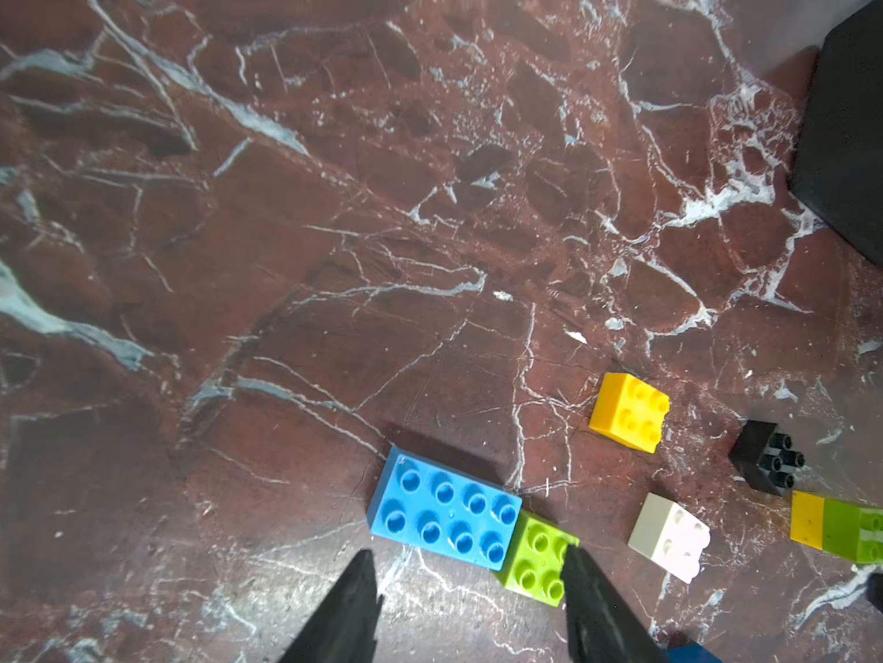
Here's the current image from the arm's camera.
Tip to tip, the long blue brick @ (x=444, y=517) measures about 66 mm.
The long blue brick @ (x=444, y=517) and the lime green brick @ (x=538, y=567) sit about 54 mm from each other.
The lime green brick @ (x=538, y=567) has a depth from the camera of 184 mm.
